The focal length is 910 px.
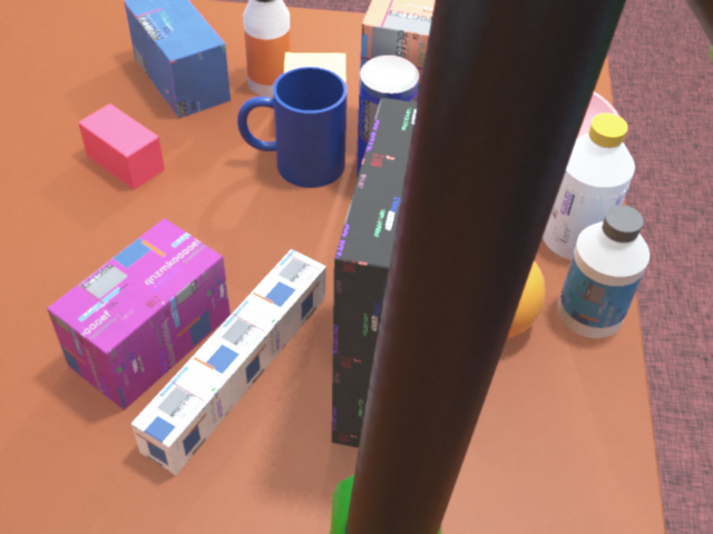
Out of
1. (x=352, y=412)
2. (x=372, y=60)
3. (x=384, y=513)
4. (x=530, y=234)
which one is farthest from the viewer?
(x=372, y=60)

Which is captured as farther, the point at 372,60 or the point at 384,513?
the point at 372,60

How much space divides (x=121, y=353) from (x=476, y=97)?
507mm

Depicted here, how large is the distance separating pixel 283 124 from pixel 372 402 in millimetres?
516

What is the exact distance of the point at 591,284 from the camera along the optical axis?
2.475 feet

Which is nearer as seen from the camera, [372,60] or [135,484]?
[135,484]

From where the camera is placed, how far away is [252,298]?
29.97 inches

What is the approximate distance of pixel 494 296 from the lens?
12.20 inches

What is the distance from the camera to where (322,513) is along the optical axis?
0.687 metres

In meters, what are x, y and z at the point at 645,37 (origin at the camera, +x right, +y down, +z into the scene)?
(0.724, -0.576, 2.285)

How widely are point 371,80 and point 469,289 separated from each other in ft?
1.765

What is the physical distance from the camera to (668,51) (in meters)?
2.248

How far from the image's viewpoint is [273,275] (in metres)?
0.778

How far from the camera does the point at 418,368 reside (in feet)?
1.133

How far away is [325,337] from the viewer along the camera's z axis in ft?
2.603

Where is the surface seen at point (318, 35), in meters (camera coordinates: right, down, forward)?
(-0.046, -0.275, 1.081)

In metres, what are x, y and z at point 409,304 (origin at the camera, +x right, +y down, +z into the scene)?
(0.019, 0.013, 0.324)

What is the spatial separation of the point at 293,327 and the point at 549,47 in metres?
0.573

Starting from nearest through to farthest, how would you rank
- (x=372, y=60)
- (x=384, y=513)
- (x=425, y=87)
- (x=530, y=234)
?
1. (x=425, y=87)
2. (x=530, y=234)
3. (x=384, y=513)
4. (x=372, y=60)

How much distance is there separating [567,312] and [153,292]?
1.162ft

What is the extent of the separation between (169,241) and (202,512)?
0.720ft

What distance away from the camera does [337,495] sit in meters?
0.537
